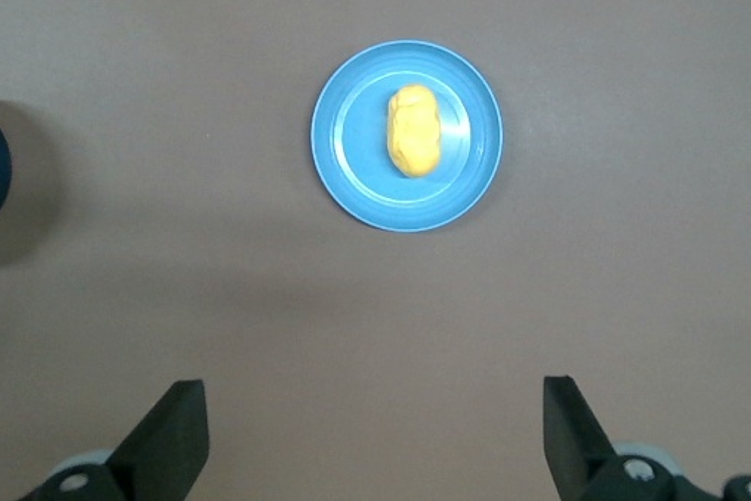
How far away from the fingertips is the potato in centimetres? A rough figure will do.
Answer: 41
